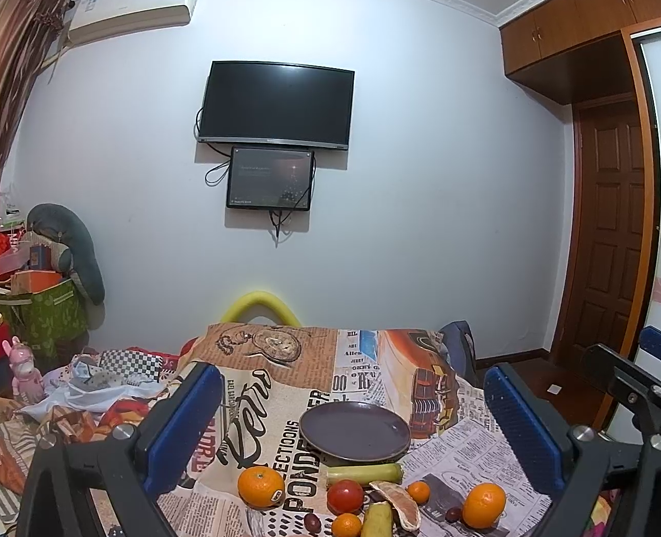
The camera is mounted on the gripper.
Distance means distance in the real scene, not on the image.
> Distance between the spot at pixel (406, 96) and the spot at pixel (228, 379) please
1613 millimetres
> Along the viewing direction, how far away is the spot at pixel (237, 506)?
305 millimetres
> Which of the spot at pixel (125, 359) or the spot at pixel (406, 96) is the shorter distance from the camera?
The spot at pixel (125, 359)
> How far does the camera sit from the spot at pixel (335, 95)?
1387 millimetres
> Depth of the spot at pixel (161, 442) from the viewer?
69 millimetres
> Depth check: is the spot at pixel (394, 63) in front of the spot at pixel (228, 379) from the camera's point of view? Return a boolean.
False
